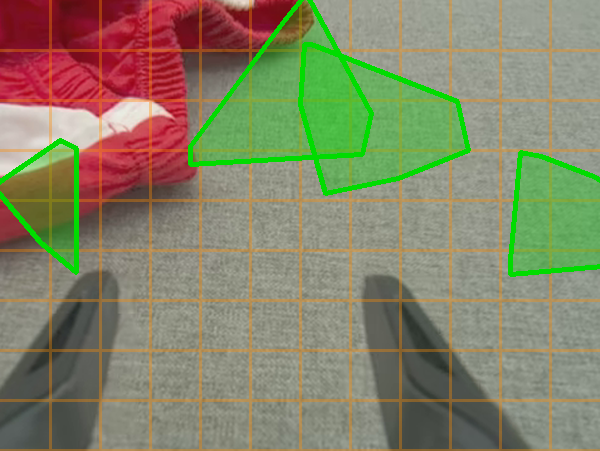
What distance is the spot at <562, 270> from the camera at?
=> About 6.9 inches.
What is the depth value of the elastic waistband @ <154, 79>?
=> About 7.7 inches.
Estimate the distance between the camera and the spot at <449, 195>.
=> About 7.5 inches.
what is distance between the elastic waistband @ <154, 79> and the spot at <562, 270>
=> About 5.2 inches.
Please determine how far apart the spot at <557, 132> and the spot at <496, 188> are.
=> About 1.6 inches.
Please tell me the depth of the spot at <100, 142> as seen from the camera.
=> About 6.2 inches.
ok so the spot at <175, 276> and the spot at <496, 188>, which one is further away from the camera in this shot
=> The spot at <496, 188>.
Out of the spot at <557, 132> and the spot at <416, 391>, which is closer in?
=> The spot at <416, 391>.
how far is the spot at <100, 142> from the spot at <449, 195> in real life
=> About 4.0 inches.
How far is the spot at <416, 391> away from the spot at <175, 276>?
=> About 3.5 inches.
